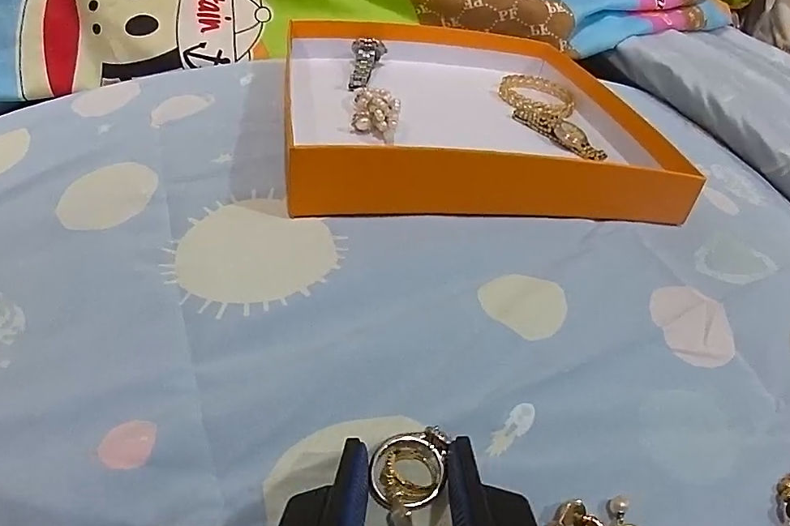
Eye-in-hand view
Which object has the greater depth, the orange box or the gold watch?
Answer:
The more distant is the gold watch.
Tell me how far into the scene the gold earring sits, measured from the camera. No need to be exact.
Answer:
Around 13 centimetres.
Looking at the picture, what's the actual width of the gold earring? No need to be exact.
Answer:
Around 2 centimetres, I'd say.
